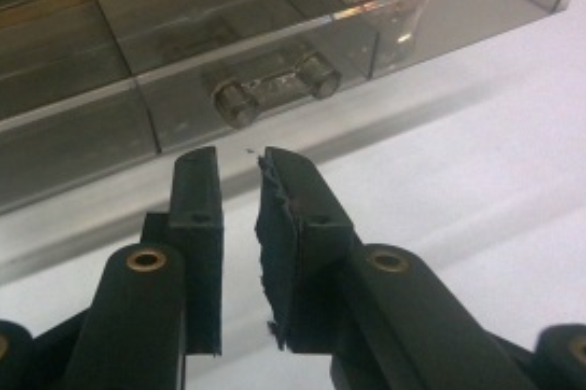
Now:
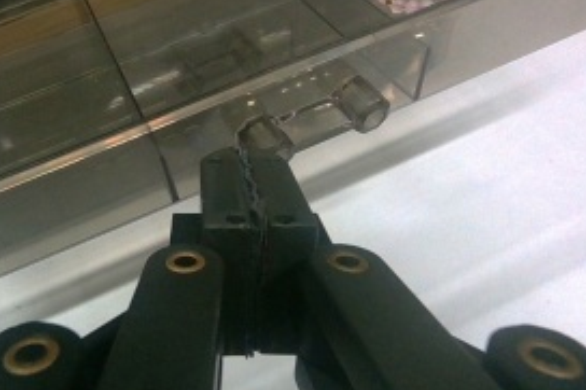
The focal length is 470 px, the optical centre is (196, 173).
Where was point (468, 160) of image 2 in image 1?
[427, 146]
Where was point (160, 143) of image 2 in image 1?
[146, 97]
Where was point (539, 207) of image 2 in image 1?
[485, 188]
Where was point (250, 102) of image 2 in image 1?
[225, 69]
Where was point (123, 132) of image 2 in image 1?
[113, 84]
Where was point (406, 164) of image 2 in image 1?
[371, 148]
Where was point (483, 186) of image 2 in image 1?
[438, 168]
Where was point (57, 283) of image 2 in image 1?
[48, 241]
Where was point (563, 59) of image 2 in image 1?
[518, 61]
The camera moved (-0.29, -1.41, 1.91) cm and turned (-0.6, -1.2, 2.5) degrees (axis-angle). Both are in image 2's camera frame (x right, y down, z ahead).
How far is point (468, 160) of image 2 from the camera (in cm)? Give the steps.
Match in image 1: (427, 146)
Lens distortion: small
Without the rotation = (427, 146) rotated by (0.6, 1.2, -2.5) degrees = (438, 130)
Parallax in x = 438 - 468 = -30 px
Pixels from centre = 438 - 196 = 242 px
Depth = (focal length * move right - pixels from centre * move ahead) / parallax = (470 * (-0.29) - 242 * 1.91) / (-30) = (-136.3 - 462.22) / (-30) = -598.52 / (-30) = 20.0 cm
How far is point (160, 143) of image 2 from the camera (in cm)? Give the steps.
Match in image 1: (146, 97)
Lens distortion: small
Without the rotation = (146, 97) rotated by (0.6, 1.2, -2.5) degrees = (152, 94)
Parallax in y = 94 - 143 = -49 px
Pixels from centre = 94 - 173 = -79 px
Depth = (focal length * move down - pixels from centre * move ahead) / parallax = (470 * (-1.41) - (-79) * 1.91) / (-49) = (-662.7 - (-150.89)) / (-49) = -511.81 / (-49) = 10.4 cm
